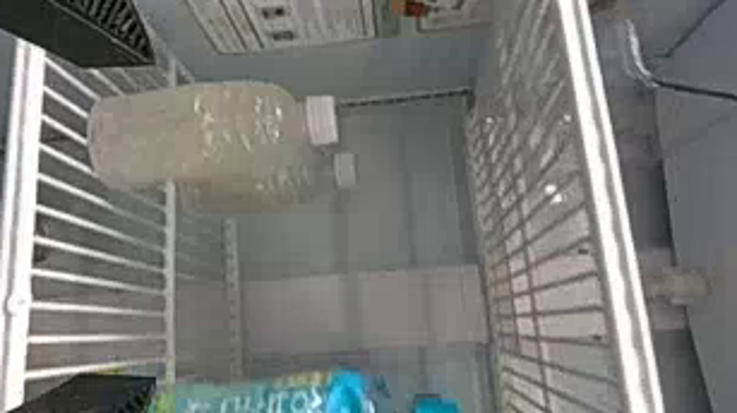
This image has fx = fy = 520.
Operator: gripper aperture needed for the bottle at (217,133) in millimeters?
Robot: 62
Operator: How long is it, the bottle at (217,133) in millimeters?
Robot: 157
